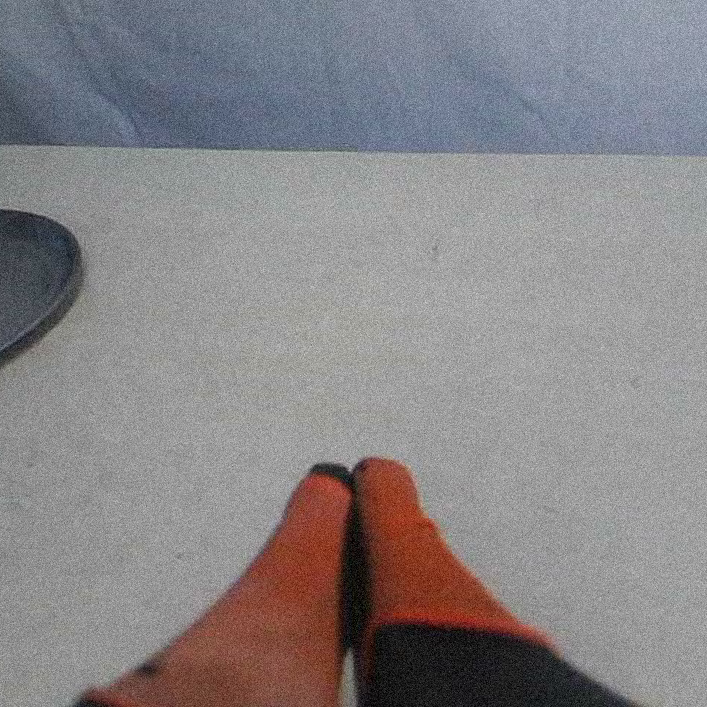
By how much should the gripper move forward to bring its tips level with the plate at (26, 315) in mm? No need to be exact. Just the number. 360
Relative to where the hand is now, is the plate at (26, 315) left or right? left
